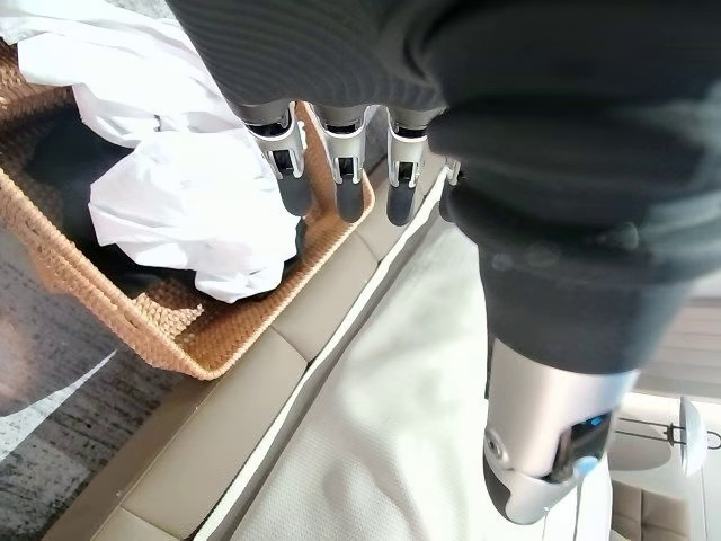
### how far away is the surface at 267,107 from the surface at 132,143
24.8 cm

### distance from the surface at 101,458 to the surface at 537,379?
59.8 cm

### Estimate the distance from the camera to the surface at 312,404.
41.9 cm

